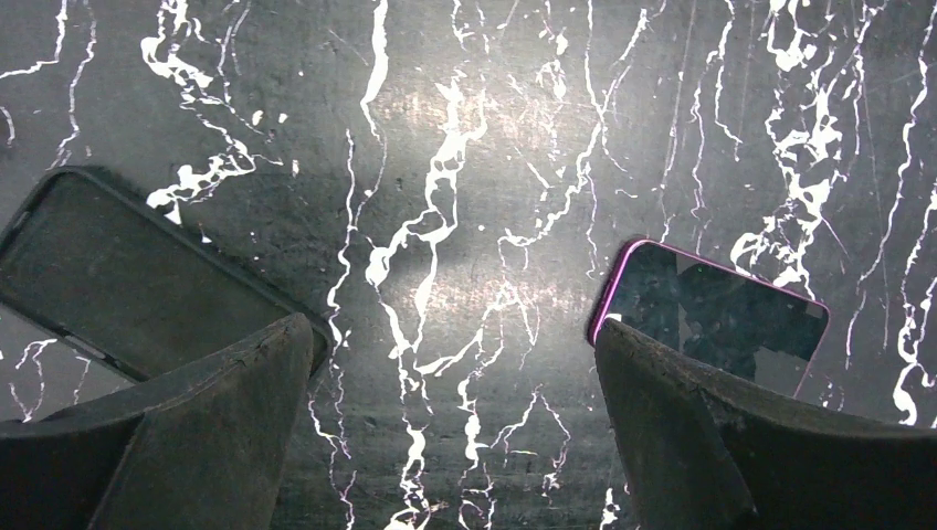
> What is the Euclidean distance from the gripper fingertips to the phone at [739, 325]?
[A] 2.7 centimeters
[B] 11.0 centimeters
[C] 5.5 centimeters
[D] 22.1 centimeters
[D] 22.1 centimeters
